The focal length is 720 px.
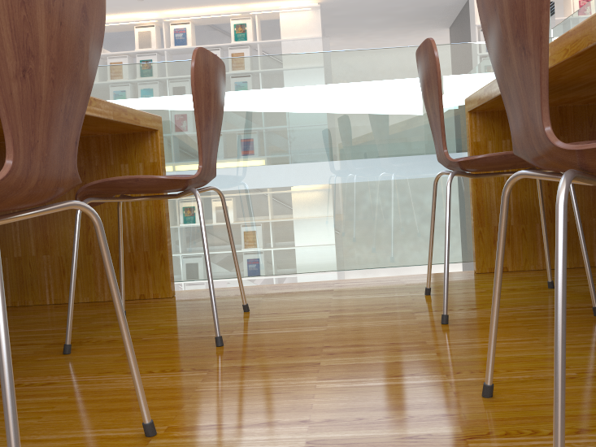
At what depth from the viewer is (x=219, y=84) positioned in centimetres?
184

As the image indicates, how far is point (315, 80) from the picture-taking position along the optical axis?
8.17 feet

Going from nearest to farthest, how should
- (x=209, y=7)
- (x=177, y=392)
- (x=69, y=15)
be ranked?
(x=69, y=15) < (x=177, y=392) < (x=209, y=7)

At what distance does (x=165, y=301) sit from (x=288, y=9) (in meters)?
6.34

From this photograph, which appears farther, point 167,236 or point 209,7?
point 209,7

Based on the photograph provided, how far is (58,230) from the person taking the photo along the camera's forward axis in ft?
7.95

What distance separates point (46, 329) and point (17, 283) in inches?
20.1

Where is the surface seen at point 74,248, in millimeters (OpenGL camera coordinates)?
(-527, -58, -1713)

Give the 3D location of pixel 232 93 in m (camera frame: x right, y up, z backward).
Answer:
(-0.22, 0.45, -2.49)

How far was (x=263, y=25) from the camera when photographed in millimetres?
10443

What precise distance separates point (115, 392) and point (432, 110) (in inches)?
40.7

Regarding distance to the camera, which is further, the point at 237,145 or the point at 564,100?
the point at 237,145

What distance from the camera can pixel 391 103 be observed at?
98.3 inches

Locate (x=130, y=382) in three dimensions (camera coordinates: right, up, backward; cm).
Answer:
(-32, -31, -141)

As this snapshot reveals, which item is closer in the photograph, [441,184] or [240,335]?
[240,335]

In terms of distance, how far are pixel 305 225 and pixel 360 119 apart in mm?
418

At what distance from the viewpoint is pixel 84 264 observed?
2.42 metres

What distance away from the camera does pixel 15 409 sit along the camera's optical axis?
0.72 meters

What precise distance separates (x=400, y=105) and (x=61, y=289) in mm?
1314

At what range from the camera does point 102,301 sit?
2431mm

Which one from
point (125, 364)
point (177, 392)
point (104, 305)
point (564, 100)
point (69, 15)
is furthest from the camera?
point (104, 305)

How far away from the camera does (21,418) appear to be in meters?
1.24

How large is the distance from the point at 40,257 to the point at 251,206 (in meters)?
0.73
